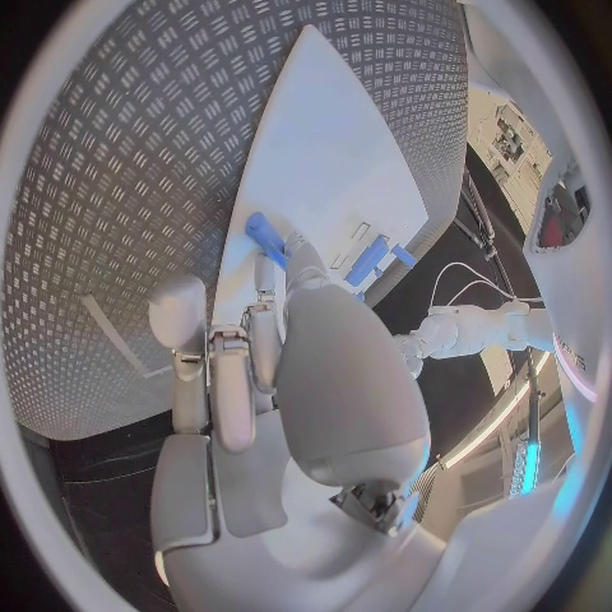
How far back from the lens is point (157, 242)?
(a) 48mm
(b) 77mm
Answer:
b
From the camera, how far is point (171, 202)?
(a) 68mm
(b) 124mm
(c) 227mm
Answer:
a
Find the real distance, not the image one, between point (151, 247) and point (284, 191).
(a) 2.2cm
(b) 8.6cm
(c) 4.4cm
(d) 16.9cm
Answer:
b
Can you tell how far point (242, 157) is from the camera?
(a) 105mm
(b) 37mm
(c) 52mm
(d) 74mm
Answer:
d
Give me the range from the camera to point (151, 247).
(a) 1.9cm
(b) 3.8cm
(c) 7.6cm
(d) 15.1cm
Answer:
c
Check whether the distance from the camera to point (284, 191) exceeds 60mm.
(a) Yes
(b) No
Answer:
a
